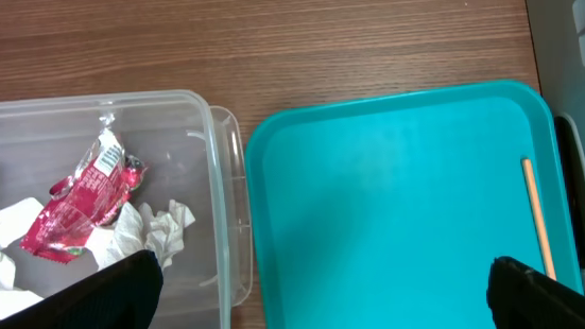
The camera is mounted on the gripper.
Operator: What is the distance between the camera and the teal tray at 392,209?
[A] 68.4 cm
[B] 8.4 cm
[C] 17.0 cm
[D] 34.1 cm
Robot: D
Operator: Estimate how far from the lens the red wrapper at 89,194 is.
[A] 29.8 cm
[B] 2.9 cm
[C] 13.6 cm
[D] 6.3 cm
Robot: A
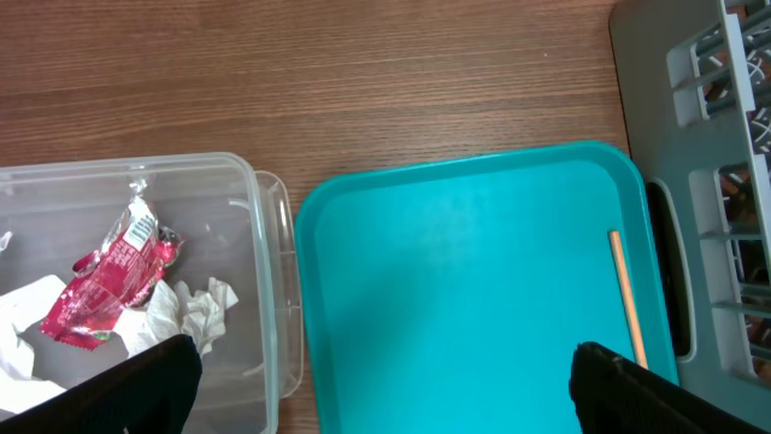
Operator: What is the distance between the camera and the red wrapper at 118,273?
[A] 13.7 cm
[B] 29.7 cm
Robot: B
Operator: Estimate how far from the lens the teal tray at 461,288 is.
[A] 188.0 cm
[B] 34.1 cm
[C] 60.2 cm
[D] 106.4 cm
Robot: B
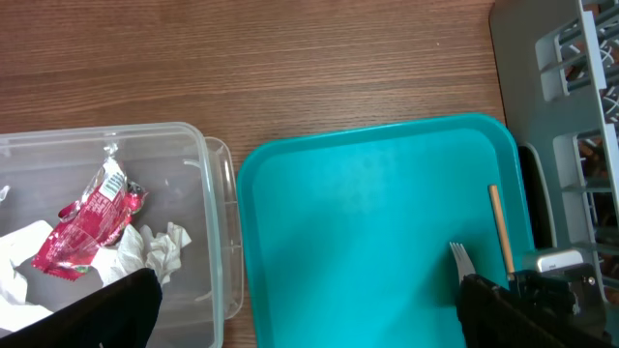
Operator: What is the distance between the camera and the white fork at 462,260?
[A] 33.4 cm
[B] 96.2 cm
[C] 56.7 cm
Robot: A
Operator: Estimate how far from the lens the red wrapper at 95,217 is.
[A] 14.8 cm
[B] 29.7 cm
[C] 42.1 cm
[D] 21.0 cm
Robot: B
